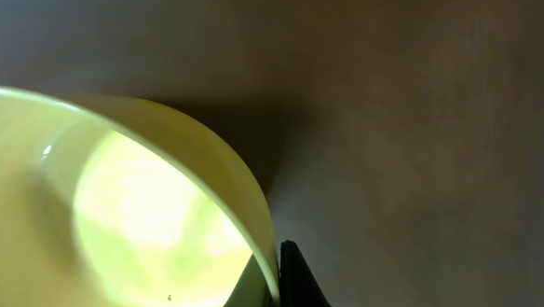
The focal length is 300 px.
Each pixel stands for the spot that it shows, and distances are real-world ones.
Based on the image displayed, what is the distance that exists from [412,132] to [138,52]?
0.10m

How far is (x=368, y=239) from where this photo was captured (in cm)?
14.0

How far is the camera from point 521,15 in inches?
3.96

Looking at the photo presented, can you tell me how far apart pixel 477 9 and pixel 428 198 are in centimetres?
7.6

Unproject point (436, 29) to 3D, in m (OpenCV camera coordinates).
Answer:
(0.057, -0.043, 0.102)

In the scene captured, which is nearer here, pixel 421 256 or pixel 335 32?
pixel 335 32

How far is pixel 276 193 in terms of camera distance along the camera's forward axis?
4.99 inches

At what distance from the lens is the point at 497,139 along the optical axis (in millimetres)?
120

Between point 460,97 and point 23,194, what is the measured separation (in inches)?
6.66

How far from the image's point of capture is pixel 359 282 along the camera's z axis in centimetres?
15.1

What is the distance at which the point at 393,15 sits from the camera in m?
0.10

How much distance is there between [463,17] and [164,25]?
10.1cm

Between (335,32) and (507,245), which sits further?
(507,245)

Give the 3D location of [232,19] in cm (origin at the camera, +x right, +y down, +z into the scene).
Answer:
(-1.3, -4.4, 9.8)

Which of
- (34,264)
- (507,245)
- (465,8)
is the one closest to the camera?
(465,8)

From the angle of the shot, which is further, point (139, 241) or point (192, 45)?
point (139, 241)

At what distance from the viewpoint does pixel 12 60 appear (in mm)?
102

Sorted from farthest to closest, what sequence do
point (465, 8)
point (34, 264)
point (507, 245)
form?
point (507, 245) → point (34, 264) → point (465, 8)

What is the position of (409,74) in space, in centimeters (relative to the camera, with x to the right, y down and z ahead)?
(5.0, -2.9, 10.8)

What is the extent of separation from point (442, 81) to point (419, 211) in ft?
0.19

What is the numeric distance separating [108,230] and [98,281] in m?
0.02

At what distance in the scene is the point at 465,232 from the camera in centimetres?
14.0

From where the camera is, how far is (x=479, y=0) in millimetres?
98
